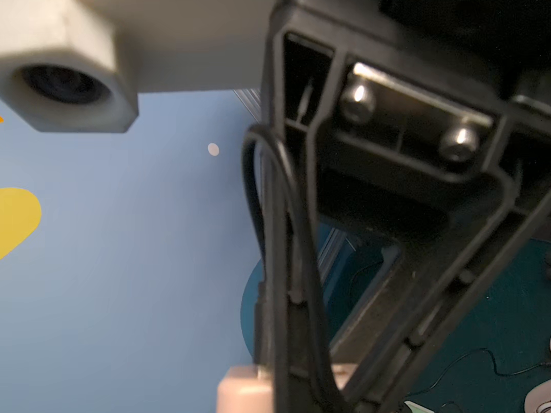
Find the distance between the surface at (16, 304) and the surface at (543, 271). ~68.7 centimeters.
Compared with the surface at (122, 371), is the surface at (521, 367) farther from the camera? Nope.
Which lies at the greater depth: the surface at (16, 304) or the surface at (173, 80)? The surface at (16, 304).
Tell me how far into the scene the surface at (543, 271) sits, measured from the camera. ~44.2 centimeters.
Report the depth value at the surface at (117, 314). ~50.0 centimeters.
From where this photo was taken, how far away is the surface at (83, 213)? ~51.1 centimeters.
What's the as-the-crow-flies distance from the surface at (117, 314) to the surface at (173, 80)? ~47.3 centimeters.
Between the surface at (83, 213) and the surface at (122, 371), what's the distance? ~21.5 centimeters.
